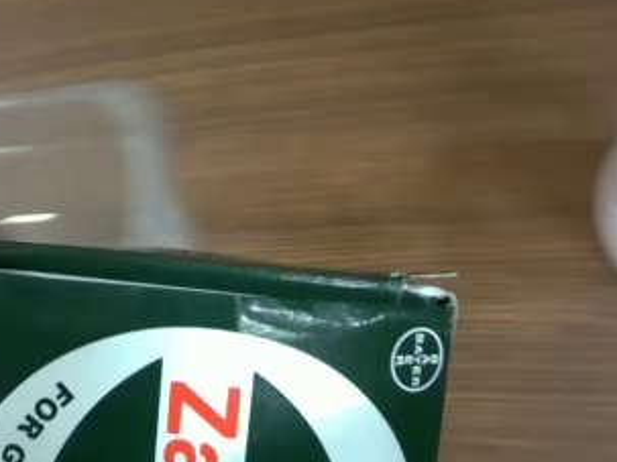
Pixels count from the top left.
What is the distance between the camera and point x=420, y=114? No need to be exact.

32 cm.

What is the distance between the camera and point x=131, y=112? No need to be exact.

33 cm.

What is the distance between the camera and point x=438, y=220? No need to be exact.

30 cm.

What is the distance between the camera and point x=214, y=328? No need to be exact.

7 cm.

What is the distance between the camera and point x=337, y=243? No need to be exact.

30 cm.

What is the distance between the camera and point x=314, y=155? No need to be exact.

32 cm.

